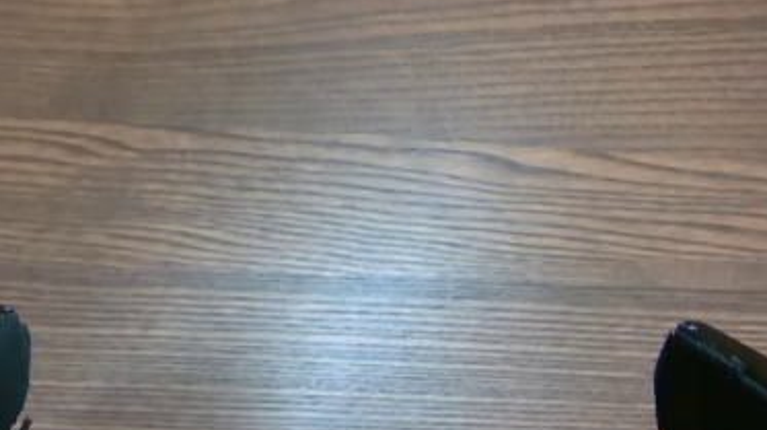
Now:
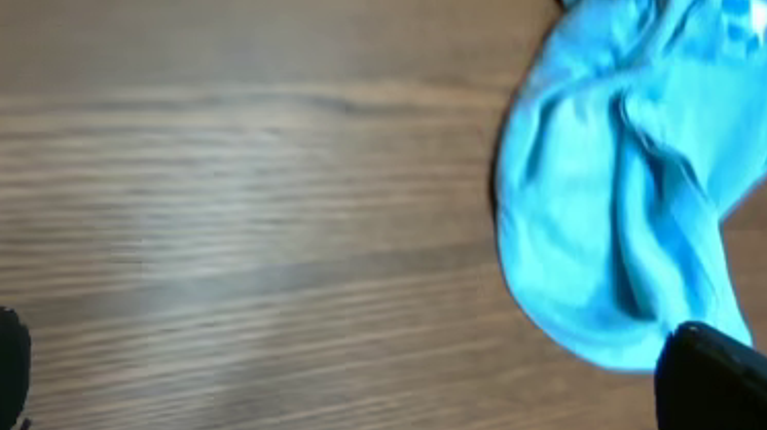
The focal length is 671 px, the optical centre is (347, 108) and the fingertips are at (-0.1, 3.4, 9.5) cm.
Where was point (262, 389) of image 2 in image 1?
[433, 372]
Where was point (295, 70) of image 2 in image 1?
[470, 133]
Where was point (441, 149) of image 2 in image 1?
[588, 207]
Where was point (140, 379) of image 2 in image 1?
[342, 344]
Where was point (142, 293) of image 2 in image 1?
[347, 280]
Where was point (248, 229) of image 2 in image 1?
[429, 247]
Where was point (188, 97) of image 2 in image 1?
[390, 145]
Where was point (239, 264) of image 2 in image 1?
[420, 271]
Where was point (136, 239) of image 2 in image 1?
[347, 241]
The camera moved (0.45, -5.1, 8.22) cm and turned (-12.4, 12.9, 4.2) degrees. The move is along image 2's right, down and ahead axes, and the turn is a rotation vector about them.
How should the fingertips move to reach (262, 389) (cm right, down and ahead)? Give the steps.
Match in image 1: (433, 372)
Lens distortion: small
Corrected for the turn = (433, 372) rotated by (12.4, -12.9, -4.2) degrees = (293, 213)
Shift in y = 213 − 389 = -176 px
Pixels from centre = 213 − 108 = 105 px
Depth = (focal length × move down − pixels from centre × move ahead) / shift = (671 × (-5.1) − 105 × 8.22) / (-176) = (-3422.1 − 863.1) / (-176) = -4285.2 / (-176) = 24.3 cm
Right of the camera = (x − centre x) × depth / focal length = (262 − 347) × 24.3 / 671 = -3.1 cm
Down from the camera = (y − centre y) × depth / focal length = (389 − 108) × 24.3 / 671 = 10.2 cm
Offset = (right, down, depth) − fingertips = (-3.1, 10.2, 24.3) − (-0.1, 3.4, 9.5) = (-3.0, 6.8, 14.8) cm
Between the fingers? no
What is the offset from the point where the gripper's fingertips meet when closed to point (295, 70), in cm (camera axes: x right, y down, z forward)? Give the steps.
Match in image 1: (470, 133)
Lens distortion: small
Corrected for the turn = (470, 133) rotated by (12.4, -12.9, -4.2) degrees = (314, -17)
Shift in y = -17 − 70 = -87 px
Pixels from centre = -17 − 108 = -125 px
Depth = (focal length × move down − pixels from centre × move ahead) / shift = (671 × (-5.1) − (-125) × 8.22) / (-87) = (-3422.1 − (-1027.5)) / (-87) = -2394.6 / (-87) = 27.5 cm
Right of the camera = (x − centre x) × depth / focal length = (295 − 347) × 27.5 / 671 = -2.1 cm
Down from the camera = (y − centre y) × depth / focal length = (70 − 108) × 27.5 / 671 = -1.6 cm
Offset = (right, down, depth) − fingertips = (-2.1, -1.6, 27.5) − (-0.1, 3.4, 9.5) = (-2.0, -5.0, 18.0) cm
Between the fingers? no
